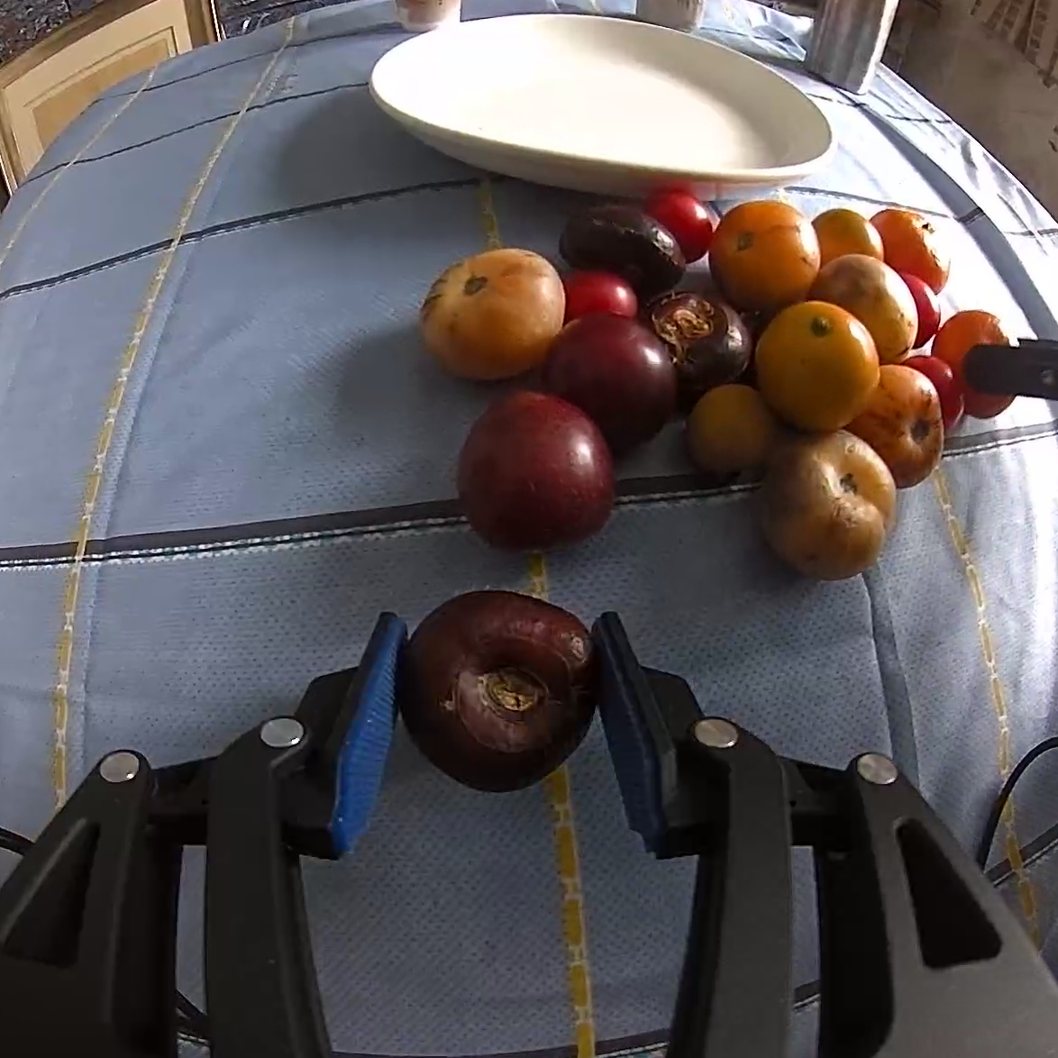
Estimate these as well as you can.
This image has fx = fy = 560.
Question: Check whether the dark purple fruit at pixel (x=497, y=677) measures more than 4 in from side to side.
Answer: Nope

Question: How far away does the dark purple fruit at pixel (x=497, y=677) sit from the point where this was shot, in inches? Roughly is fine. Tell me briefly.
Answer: Maybe 4 in.

